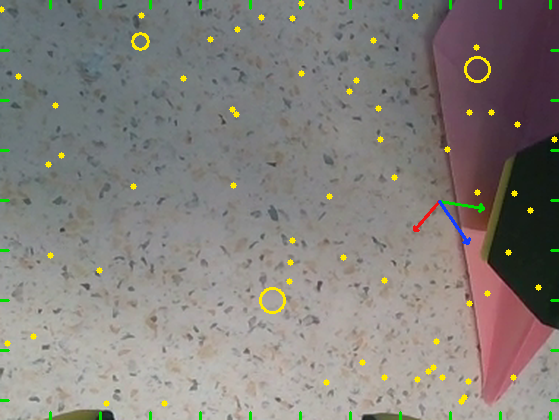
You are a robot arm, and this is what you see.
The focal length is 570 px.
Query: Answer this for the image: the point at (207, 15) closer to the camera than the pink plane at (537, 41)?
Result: Yes
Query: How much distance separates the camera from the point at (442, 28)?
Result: 8.3 inches
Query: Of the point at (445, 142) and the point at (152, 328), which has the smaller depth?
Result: The point at (152, 328)
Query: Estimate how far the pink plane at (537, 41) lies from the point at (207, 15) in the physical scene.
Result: 5.0 inches
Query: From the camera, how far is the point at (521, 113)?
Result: 8.8 inches
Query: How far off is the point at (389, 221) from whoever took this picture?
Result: 8.0 inches
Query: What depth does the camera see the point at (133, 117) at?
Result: 6.8 inches
